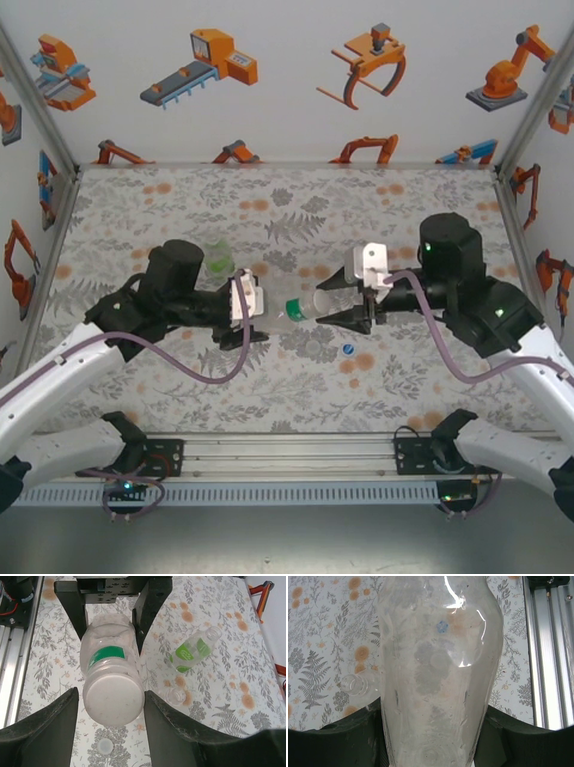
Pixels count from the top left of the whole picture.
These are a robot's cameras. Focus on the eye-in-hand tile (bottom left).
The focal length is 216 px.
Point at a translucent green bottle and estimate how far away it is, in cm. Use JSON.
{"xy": [191, 651], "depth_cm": 47.4}
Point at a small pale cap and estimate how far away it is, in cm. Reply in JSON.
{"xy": [105, 746], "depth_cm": 44.0}
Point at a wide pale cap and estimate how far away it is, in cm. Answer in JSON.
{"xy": [113, 698], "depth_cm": 13.6}
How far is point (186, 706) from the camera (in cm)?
53.0
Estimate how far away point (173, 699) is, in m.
0.36
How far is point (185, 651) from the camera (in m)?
0.48
